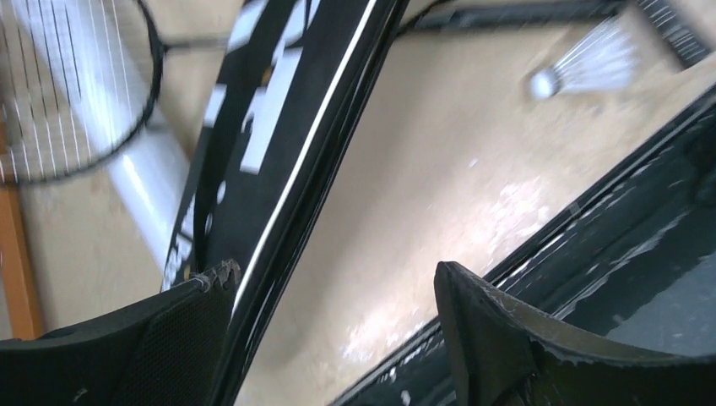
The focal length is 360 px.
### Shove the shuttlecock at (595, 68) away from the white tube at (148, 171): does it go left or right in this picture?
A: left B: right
B

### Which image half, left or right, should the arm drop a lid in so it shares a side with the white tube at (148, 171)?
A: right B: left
B

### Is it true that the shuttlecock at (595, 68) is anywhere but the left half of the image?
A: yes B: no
A

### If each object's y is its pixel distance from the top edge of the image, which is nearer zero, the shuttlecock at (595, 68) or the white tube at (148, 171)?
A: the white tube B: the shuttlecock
B

